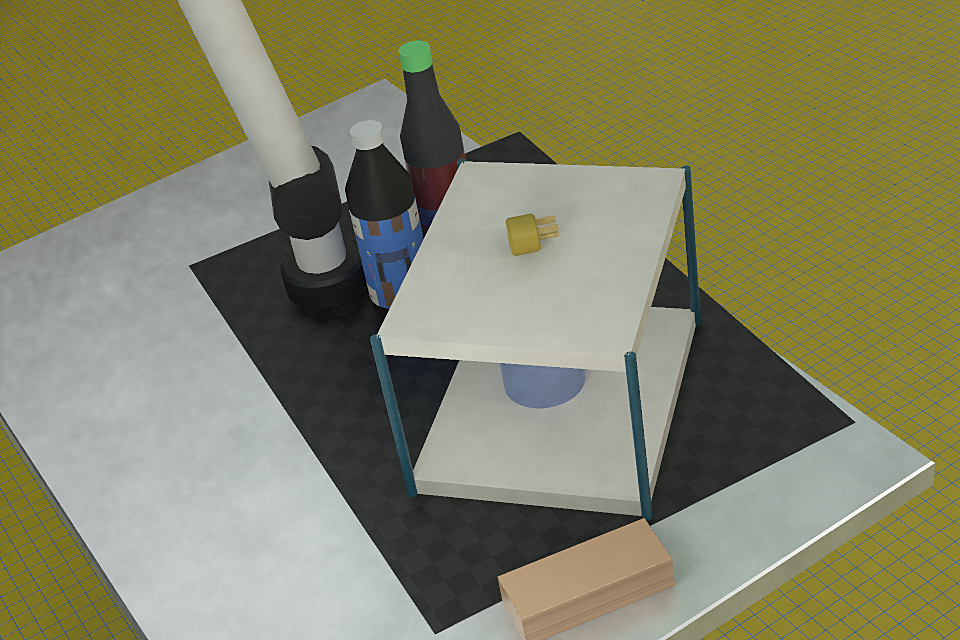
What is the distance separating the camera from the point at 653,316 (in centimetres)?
142.4

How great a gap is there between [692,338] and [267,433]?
401 mm

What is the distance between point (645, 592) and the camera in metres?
1.183

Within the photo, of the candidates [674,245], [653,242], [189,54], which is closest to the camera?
[653,242]

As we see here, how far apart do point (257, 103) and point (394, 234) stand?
17.5 cm

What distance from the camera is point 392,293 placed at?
1480mm

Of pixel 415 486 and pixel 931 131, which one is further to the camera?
pixel 931 131

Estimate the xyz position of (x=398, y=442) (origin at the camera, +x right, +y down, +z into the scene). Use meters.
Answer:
(-0.068, 0.102, 1.269)

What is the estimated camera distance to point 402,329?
1.207m

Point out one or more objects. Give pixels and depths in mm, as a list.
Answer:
- block [586,581]: 1166 mm
- plug [529,232]: 1243 mm

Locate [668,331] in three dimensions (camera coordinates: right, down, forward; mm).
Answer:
(173, 11, 1404)

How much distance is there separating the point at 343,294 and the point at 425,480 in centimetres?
29.1

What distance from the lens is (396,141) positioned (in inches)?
69.40

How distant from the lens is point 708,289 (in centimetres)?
257.1

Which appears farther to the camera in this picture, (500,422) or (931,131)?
(931,131)

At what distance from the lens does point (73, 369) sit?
1516 mm

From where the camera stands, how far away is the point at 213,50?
1360mm

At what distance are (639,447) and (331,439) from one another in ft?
1.040
